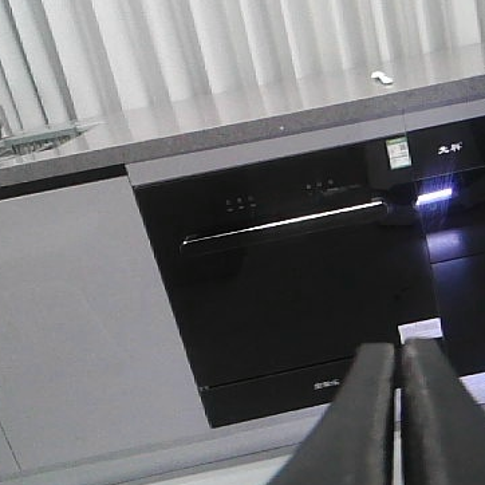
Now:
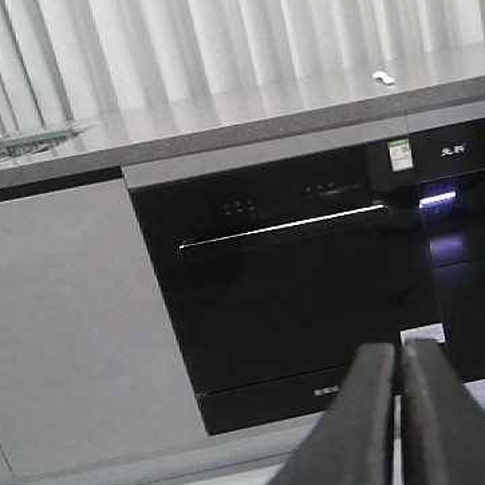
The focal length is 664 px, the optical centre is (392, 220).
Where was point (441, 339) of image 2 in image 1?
[438, 334]
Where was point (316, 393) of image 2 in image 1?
[317, 386]
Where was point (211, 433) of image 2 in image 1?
[213, 425]
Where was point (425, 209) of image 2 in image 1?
[422, 206]
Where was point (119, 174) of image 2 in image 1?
[123, 172]
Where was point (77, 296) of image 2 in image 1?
[81, 292]
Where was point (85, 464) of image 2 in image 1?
[89, 457]
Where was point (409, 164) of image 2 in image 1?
[406, 162]
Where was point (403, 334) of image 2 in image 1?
[402, 330]
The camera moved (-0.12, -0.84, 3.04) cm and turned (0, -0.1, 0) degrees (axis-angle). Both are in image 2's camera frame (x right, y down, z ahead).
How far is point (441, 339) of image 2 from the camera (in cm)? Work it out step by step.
In image 1: (438, 334)
Lens distortion: small
With the camera's turn undone = (438, 334) rotated by (0, 0.1, 0) degrees = (439, 334)
Disparity in y = 334 - 339 = -5 px, too small to triangulate
Depth ~ 157.0 cm
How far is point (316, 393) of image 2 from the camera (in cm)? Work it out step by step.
In image 1: (317, 386)
Lens distortion: small
With the camera's turn undone = (317, 386) rotated by (0, 0.1, 0) degrees = (318, 386)
Disparity in y = 386 - 393 = -7 px, too small to triangulate
Depth ~ 158.5 cm
